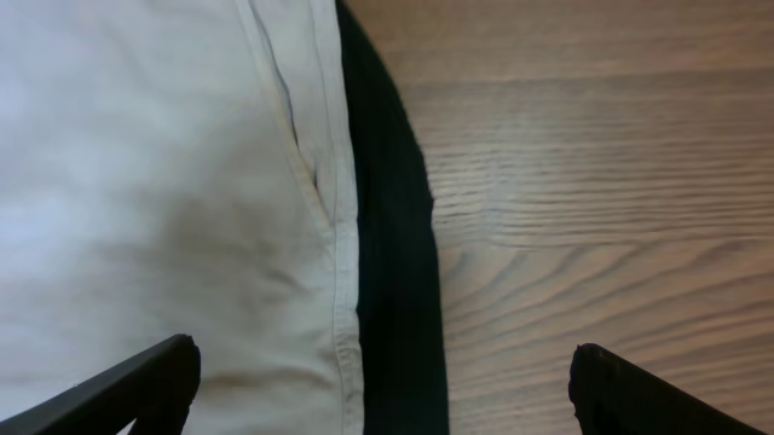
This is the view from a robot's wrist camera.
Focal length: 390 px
How far does the black garment near (399, 306) sit from the gripper fingertips? Tell me briefly.
My estimate: 11.0 cm.

